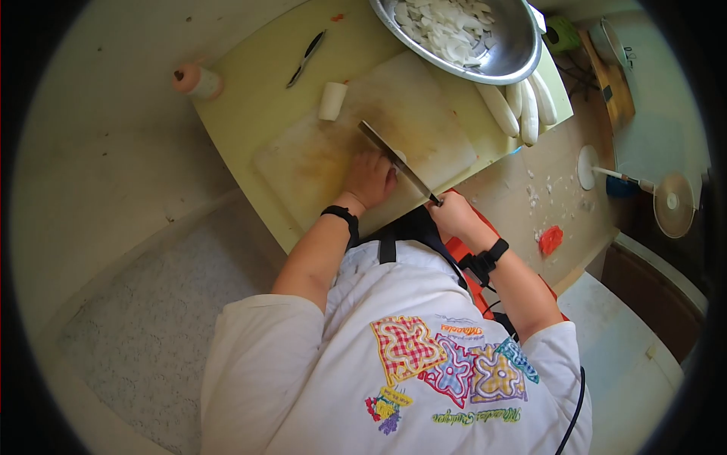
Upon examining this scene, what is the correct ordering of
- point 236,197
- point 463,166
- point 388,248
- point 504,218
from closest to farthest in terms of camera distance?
point 388,248 → point 463,166 → point 236,197 → point 504,218

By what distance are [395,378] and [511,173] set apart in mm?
1609

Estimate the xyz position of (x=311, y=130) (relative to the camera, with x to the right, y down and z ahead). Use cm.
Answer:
(-11.0, -20.9, 45.8)

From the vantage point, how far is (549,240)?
5.026 ft

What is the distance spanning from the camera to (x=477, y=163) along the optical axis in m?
0.506

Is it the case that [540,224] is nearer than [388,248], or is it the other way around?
[388,248]

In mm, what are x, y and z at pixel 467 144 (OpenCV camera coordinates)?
(244, -194, 477)

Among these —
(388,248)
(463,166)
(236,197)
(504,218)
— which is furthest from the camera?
(504,218)

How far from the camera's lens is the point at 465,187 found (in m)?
1.300

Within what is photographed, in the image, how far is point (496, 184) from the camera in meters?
1.342

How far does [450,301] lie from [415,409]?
0.614 ft

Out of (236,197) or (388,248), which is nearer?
(388,248)

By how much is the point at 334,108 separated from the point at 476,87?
0.339m

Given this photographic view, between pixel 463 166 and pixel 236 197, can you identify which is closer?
pixel 463 166

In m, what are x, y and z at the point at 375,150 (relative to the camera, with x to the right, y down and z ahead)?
(0.024, -0.147, 0.427)

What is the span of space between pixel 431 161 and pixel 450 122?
104 millimetres

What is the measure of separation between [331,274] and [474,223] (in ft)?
0.858

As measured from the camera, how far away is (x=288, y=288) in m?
0.287

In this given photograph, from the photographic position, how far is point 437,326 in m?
0.239

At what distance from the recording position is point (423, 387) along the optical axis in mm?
164

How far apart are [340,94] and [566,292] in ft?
9.140

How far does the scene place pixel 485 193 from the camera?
1339 millimetres

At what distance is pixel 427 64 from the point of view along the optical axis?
403 millimetres
